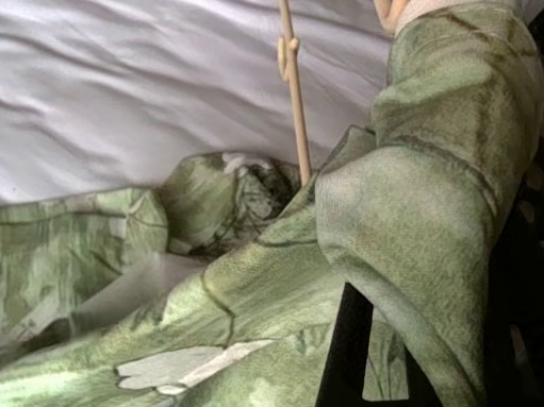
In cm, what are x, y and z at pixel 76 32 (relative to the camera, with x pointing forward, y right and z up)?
(57.3, -15.2, 13.4)

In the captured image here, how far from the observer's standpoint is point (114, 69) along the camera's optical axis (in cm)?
56.5

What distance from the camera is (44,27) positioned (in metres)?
0.567

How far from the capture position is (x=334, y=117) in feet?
1.967

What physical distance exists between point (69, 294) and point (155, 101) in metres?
0.176

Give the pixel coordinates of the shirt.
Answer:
(45, 329)

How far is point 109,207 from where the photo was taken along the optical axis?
0.492 meters

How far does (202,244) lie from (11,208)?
0.415 ft

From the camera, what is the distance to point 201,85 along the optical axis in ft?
1.894

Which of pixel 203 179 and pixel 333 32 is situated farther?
pixel 333 32

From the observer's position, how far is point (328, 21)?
65.0cm

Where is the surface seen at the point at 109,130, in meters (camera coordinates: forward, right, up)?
(0.529, -0.118, 0.053)

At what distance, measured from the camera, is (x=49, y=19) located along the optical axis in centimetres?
57.1

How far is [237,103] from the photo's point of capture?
0.575 metres

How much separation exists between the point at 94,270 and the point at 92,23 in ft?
0.735

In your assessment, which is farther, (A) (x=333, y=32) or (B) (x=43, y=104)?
(A) (x=333, y=32)

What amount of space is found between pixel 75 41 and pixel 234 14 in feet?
0.460
